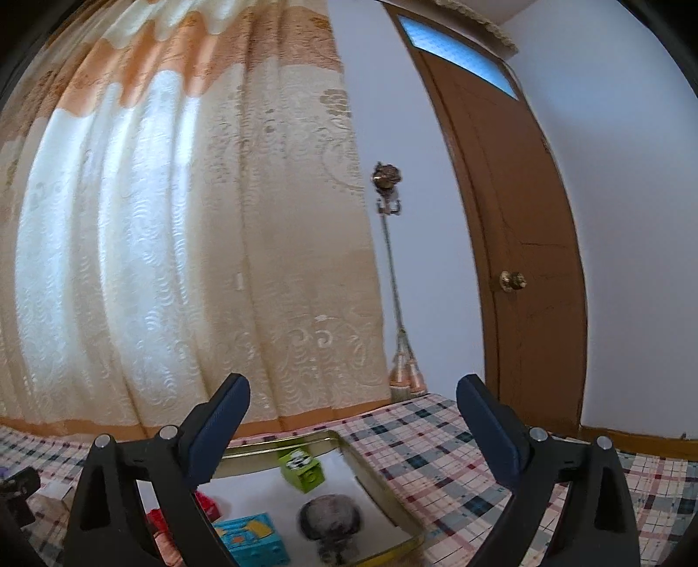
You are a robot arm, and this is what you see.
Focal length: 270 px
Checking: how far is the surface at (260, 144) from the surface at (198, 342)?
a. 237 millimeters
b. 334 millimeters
b
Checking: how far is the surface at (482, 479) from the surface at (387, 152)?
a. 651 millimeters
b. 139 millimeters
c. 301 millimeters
a
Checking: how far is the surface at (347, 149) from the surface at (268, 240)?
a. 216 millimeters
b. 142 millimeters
a
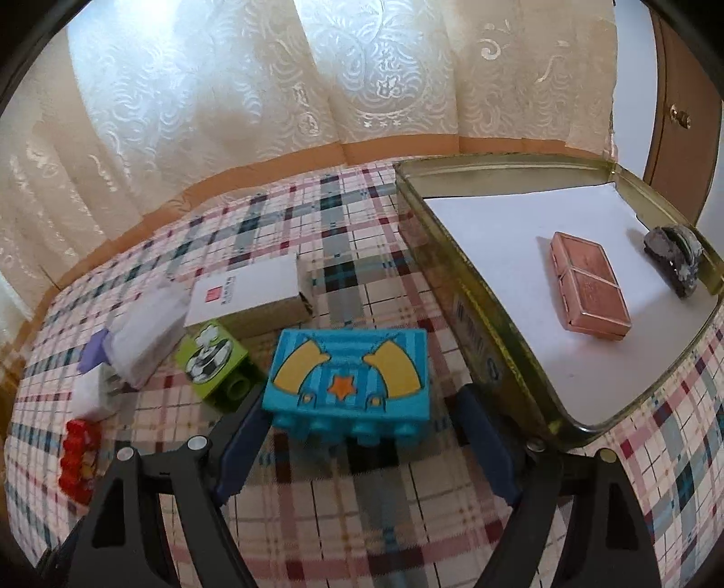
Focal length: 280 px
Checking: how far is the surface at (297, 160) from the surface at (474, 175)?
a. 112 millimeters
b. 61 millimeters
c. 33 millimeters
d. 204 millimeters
d
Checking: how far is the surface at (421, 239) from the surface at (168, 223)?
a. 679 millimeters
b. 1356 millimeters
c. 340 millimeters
c
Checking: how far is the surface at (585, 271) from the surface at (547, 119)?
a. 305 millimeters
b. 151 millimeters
a
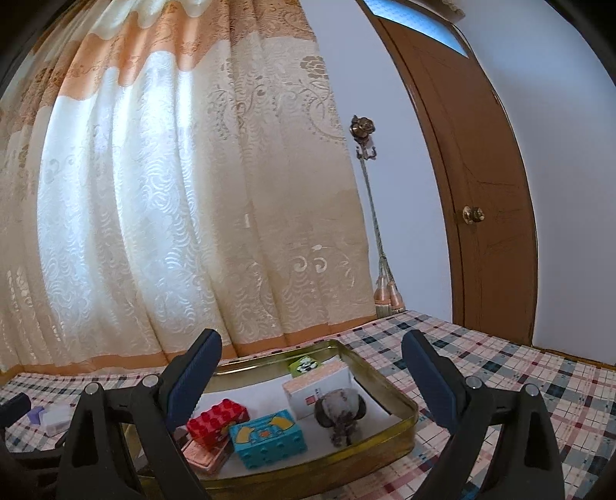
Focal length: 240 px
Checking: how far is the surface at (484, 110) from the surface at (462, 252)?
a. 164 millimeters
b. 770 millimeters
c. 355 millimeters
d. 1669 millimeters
b
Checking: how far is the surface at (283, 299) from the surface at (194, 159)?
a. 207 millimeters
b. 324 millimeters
b
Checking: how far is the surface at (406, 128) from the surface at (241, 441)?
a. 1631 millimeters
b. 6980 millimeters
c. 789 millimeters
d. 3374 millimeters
c
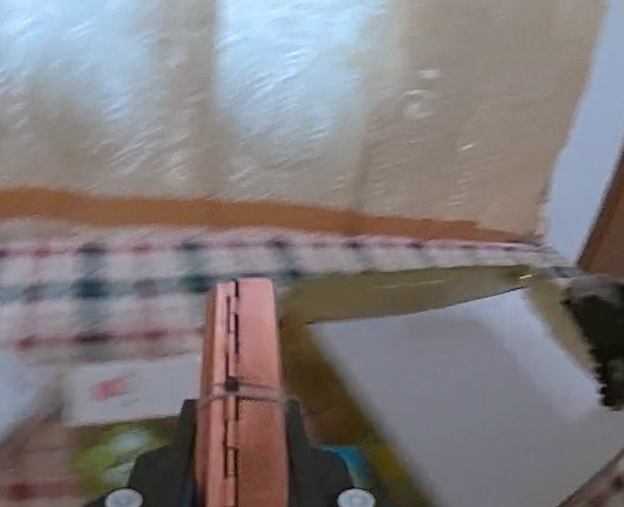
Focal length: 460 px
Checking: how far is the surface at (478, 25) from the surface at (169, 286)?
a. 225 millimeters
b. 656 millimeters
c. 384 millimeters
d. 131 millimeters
c
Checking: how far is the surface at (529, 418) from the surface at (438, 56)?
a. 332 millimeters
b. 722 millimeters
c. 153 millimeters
a
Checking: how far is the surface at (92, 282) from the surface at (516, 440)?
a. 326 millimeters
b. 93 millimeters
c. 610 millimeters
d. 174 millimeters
a
